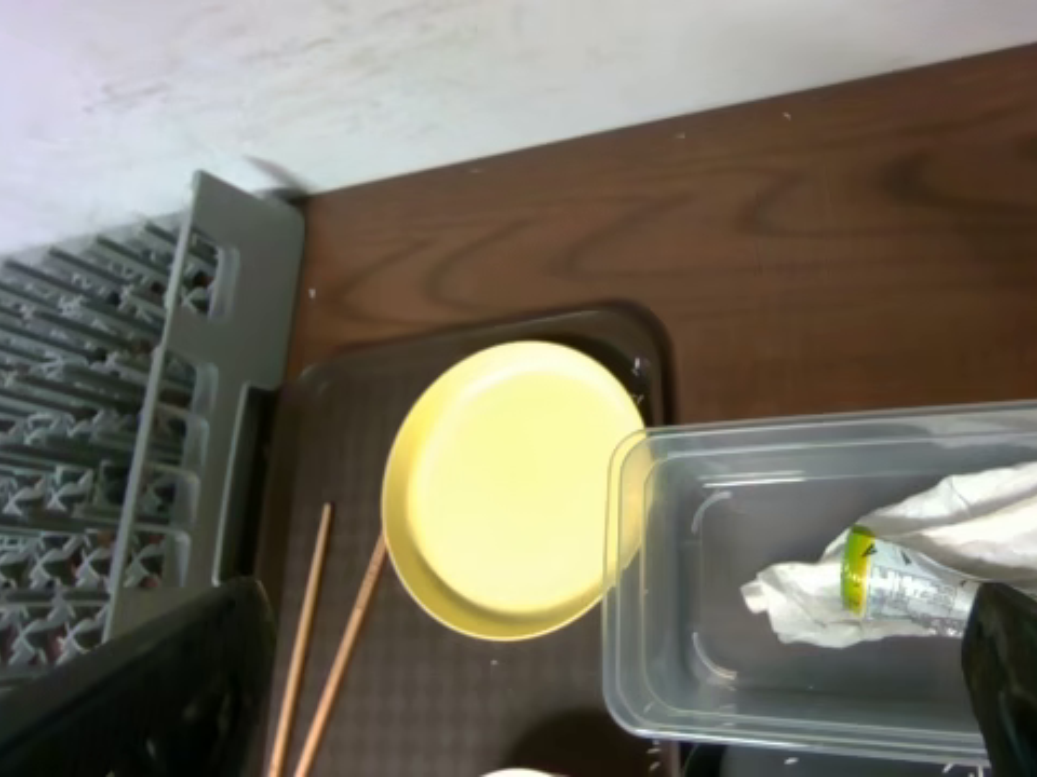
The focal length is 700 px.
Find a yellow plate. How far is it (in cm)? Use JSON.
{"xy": [517, 428], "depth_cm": 46.4}
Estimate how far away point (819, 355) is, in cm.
41.8
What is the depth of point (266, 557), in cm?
50.5
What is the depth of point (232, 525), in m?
0.497
